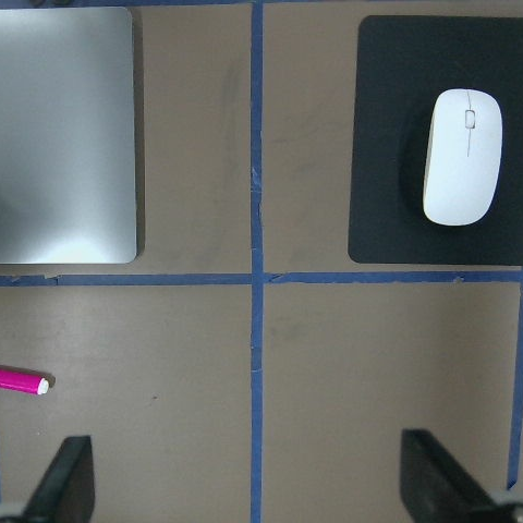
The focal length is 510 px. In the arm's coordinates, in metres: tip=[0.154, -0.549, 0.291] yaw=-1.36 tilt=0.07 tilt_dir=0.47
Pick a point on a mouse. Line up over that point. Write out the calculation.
Mouse: at (463, 149)
Spot straight below the gripper: (226, 311)
Gap right in the image ≈ 0.194 m
Gap up in the image ≈ 0.131 m
Image right, in the arm's axes = (cos(yaw), sin(yaw)) = (cos(-1.36), sin(-1.36)) = (0.209, -0.978)
Image up, in the arm's axes = (-sin(yaw), cos(yaw)) = (0.978, 0.209)
Move = gap right * image right + gap up * image up = 0.194 * (0.209, -0.978) + 0.131 * (0.978, 0.209) = (0.169, -0.162) m
Goal = tip + move = (0.154, -0.549) + (0.169, -0.162) = (0.323, -0.711) m
Distance to move = sqrt(0.169^2 + (-0.162)^2) = 0.234 m
Lined up before the move (within 0.02 m)? 0.234 >= 0.02, so no
